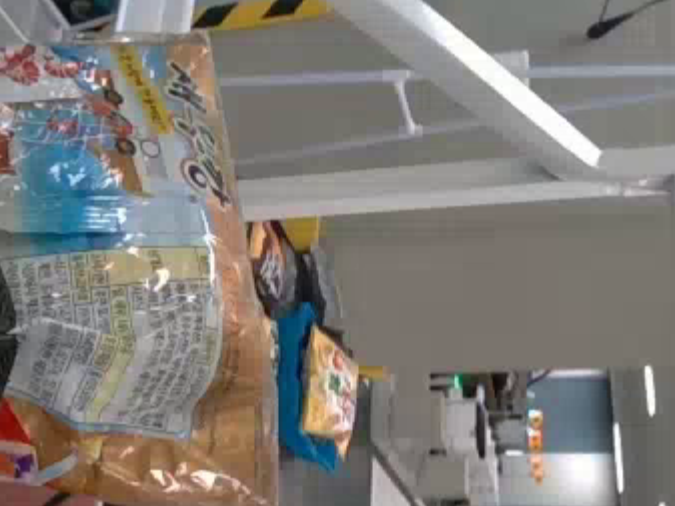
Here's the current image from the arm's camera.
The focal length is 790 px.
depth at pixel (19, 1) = 1901 millimetres
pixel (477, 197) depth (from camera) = 360 millimetres
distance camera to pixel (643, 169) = 343 millimetres
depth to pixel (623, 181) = 347 millimetres
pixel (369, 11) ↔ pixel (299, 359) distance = 1114 millimetres
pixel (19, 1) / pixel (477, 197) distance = 1844 millimetres
